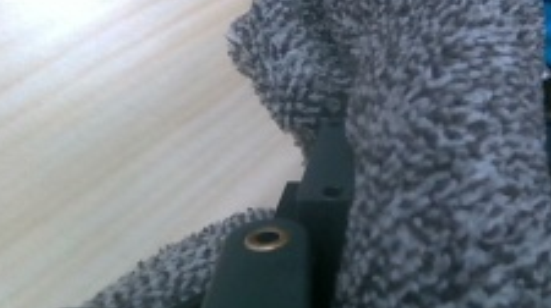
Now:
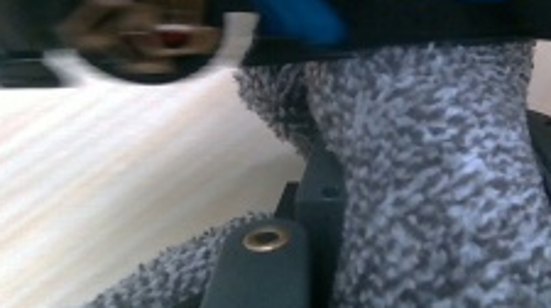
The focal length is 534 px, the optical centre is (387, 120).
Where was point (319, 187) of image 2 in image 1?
on the gripper
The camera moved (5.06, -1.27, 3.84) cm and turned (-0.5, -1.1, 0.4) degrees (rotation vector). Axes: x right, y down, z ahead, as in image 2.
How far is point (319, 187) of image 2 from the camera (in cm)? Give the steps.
Match in image 1: it moves with the camera, so can't triangulate
Estimated depth: about 8.0 cm
